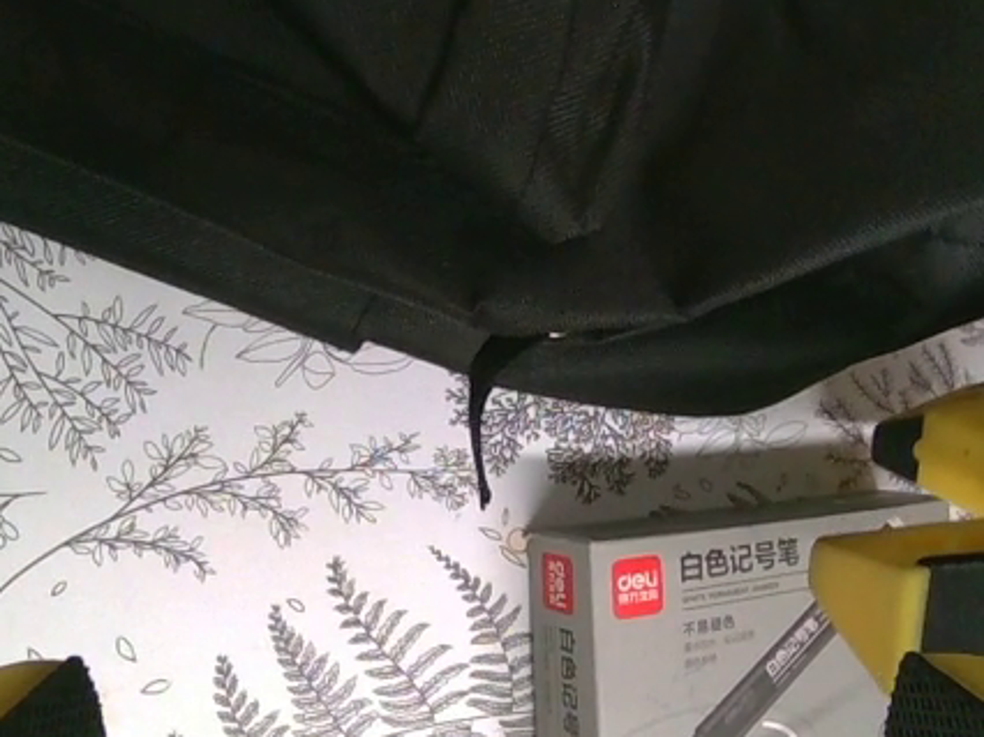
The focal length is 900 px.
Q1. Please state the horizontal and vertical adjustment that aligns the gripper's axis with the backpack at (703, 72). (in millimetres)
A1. Right: 50 millimetres, up: 43 millimetres.

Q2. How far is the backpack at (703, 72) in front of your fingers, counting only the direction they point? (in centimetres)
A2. 15 centimetres.

